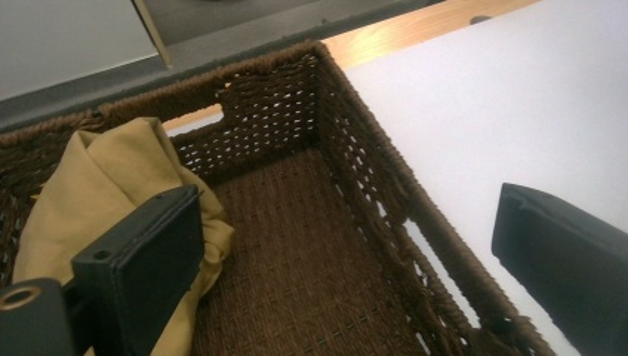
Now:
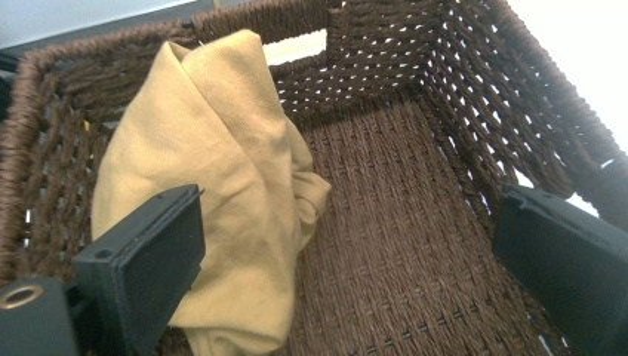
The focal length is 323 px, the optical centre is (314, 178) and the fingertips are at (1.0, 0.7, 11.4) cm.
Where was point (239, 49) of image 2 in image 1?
[132, 134]
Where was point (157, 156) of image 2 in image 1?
[66, 224]
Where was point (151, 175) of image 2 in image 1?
[61, 240]
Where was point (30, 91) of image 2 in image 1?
out of view
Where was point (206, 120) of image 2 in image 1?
[108, 192]
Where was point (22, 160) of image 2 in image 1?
out of view
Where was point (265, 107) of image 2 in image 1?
[160, 175]
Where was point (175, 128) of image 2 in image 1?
[81, 201]
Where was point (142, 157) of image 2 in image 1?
[54, 227]
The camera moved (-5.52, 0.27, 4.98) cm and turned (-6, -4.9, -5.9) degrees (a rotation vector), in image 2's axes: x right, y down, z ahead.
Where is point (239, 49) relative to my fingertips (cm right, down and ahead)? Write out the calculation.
In image 1: (132, 134)
Lens distortion: small
Without the rotation = (132, 134) rotated by (6, 4.9, 5.9) degrees = (170, 85)
Disparity in x = 170 − 239 = -69 px
Pixels from centre = 170 − 314 = -144 px
Depth = (focal length × move right − pixels from centre × move ahead) ÷ disparity = (323 × (-5.52) − (-144) × 4.98) ÷ (-69) = (-1782.96 − (-717.12)) ÷ (-69) = -1065.84 ÷ (-69) = 15.4 cm
Right of the camera = (x − centre x) × depth ÷ focal length = (239 − 314) × 15.4 ÷ 323 = -3.6 cm
Down from the camera = (y − centre y) × depth ÷ focal length = (49 − 178) × 15.4 ÷ 323 = -6.2 cm
From the fingertips = (right, down, depth) − fingertips = (-3.6, -6.2, 15.4) − (1.0, 0.7, 11.4) = (-4.6, -6.9, 4.0) cm
If I closed now, would that point be between the fingertips? no
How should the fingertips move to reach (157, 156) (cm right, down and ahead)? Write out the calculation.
In image 1: (66, 224)
Lens distortion: small
Without the rotation = (66, 224) rotated by (6, 4.9, 5.9) degrees = (107, 166)
Disparity in x = 107 − 157 = -50 px
Pixels from centre = 107 − 314 = -207 px
Depth = (focal length × move right − pixels from centre × move ahead) ÷ disparity = (323 × (-5.52) − (-207) × 4.98) ÷ (-50) = (-1782.96 − (-1030.86)) ÷ (-50) = -752.1 ÷ (-50) = 15.0 cm
Right of the camera = (x − centre x) × depth ÷ focal length = (157 − 314) × 15.0 ÷ 323 = -7.3 cm
Down from the camera = (y − centre y) × depth ÷ focal length = (156 − 178) × 15.0 ÷ 323 = -1.0 cm
From the fingertips = (right, down, depth) − fingertips = (-7.3, -1.0, 15.0) − (1.0, 0.7, 11.4) = (-8.3, -1.7, 3.6) cm
If I closed now, would that point be between the fingertips? no
